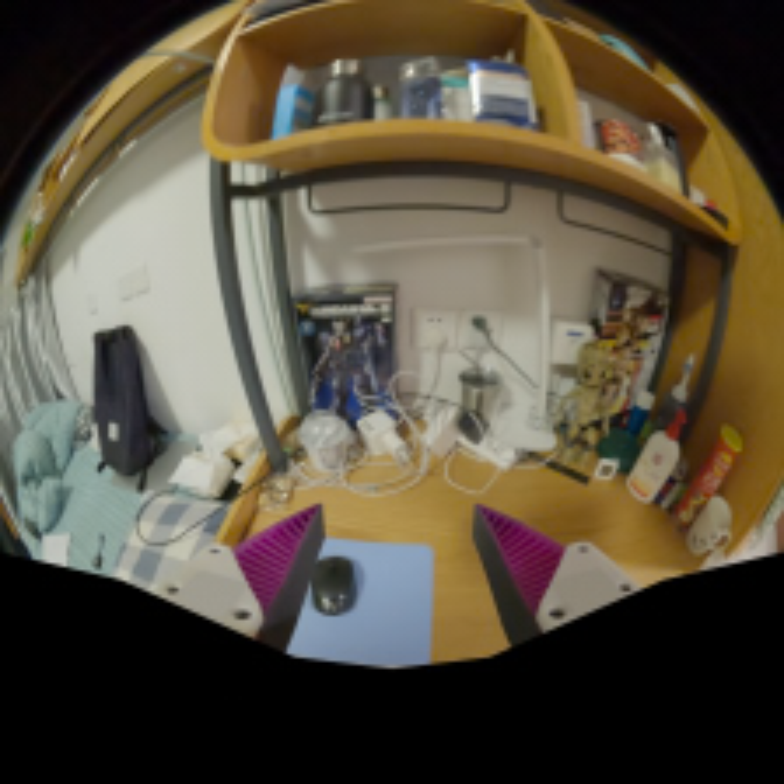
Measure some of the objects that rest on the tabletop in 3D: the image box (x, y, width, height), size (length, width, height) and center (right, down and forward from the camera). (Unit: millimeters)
white power adapter: [357, 410, 53, 56], [111, 58, 64], [-9, 95, 605] mm

